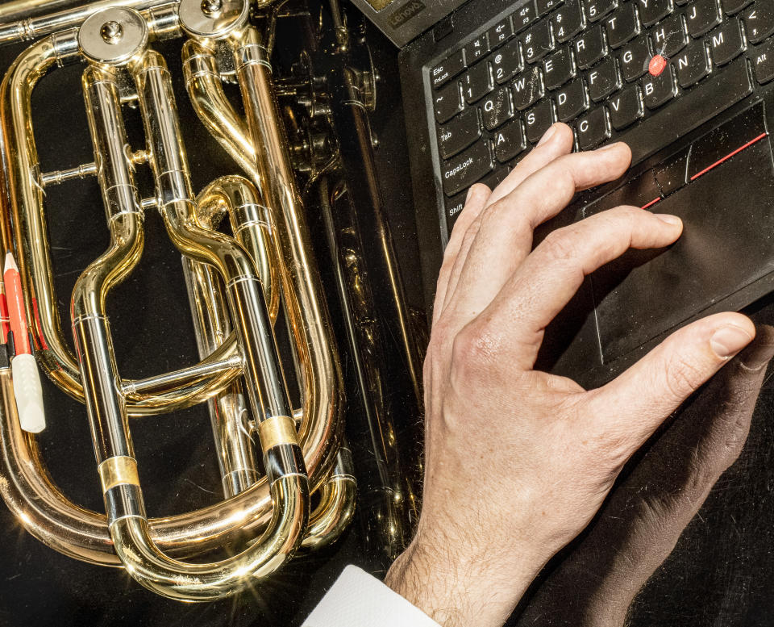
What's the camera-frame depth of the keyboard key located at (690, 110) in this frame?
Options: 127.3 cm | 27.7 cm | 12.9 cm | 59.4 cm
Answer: 59.4 cm
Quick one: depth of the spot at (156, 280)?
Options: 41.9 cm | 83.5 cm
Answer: 83.5 cm
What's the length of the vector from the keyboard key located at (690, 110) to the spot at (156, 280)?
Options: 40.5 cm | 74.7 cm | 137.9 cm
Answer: 40.5 cm
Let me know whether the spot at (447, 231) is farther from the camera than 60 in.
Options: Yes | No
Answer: No
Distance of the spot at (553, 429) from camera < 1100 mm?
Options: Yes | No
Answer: Yes
